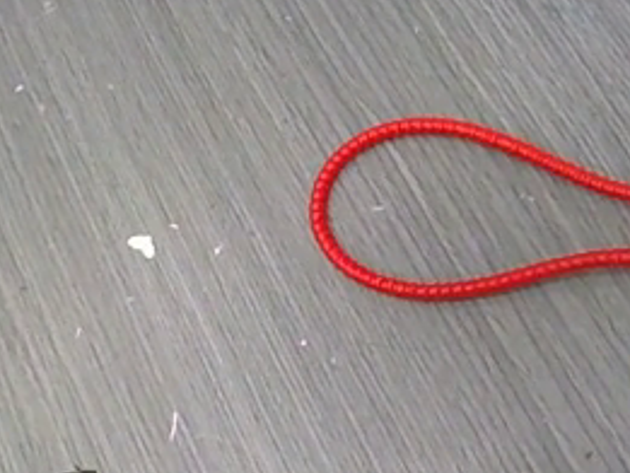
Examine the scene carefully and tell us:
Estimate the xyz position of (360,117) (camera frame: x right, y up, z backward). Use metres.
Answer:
(0.015, 0.039, -0.333)

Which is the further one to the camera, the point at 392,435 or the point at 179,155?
the point at 179,155

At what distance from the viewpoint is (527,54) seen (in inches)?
13.00

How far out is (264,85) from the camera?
344 mm

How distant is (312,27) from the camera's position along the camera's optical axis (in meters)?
0.348

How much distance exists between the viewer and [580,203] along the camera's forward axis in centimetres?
30.9

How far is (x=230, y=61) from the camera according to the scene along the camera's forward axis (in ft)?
1.147

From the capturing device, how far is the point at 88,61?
36.0 centimetres

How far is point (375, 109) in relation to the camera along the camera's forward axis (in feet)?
1.092

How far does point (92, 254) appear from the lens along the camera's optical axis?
0.333 meters

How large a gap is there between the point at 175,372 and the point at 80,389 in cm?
3.4

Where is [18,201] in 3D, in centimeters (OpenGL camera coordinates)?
(-10.7, 1.2, -34.6)

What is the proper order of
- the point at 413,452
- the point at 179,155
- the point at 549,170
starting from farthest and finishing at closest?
the point at 179,155, the point at 549,170, the point at 413,452

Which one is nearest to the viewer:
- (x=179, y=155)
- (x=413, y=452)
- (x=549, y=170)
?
(x=413, y=452)

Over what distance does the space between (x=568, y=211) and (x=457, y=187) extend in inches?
1.43

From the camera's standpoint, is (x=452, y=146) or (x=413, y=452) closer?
(x=413, y=452)

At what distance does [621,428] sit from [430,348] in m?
0.063

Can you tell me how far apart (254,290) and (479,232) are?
0.076 metres

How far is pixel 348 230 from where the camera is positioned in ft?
1.048

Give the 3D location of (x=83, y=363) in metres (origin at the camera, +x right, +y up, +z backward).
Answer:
(-0.079, -0.043, -0.320)

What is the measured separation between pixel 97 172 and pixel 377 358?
0.123m

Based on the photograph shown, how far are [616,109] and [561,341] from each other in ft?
0.259
